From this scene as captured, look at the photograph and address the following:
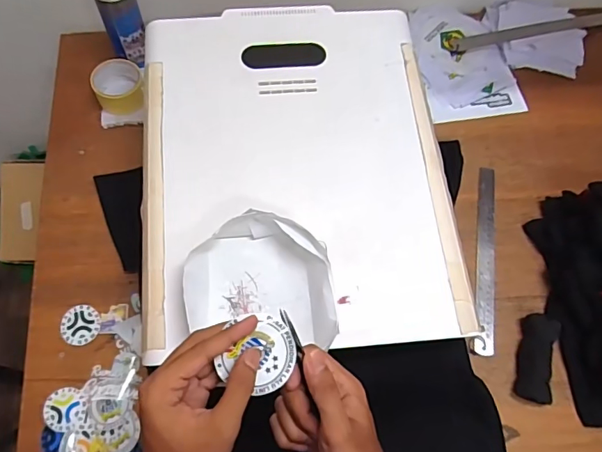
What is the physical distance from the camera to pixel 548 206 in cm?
79.5

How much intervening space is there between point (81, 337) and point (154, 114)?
0.34 meters

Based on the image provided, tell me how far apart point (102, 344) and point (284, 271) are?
32.1 cm

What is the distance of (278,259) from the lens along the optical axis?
0.57 metres

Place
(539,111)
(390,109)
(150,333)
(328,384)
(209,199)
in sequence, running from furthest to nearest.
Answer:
(539,111) → (390,109) → (209,199) → (150,333) → (328,384)

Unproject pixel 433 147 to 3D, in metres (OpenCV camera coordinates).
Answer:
(0.183, -0.109, 0.649)

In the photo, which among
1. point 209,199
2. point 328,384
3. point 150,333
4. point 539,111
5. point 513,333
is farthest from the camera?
point 539,111

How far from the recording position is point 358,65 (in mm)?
679

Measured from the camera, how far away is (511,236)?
79.9 cm

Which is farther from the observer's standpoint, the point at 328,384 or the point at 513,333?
the point at 513,333

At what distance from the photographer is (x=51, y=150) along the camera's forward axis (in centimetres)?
79.1

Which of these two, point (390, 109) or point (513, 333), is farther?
point (513, 333)

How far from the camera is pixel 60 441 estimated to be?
0.61m

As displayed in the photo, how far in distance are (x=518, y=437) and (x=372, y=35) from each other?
0.62 m

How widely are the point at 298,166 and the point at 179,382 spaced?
360 millimetres

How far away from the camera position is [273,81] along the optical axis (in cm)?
66.8

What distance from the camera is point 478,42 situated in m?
0.92

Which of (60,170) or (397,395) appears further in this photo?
(60,170)

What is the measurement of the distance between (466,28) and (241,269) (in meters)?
0.71

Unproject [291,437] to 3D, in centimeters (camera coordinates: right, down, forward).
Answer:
(-0.8, 17.7, 38.6)

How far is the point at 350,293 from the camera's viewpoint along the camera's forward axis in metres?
0.56

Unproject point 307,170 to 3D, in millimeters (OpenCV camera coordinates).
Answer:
(9, -74, 625)

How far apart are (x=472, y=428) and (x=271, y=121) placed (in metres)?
0.50
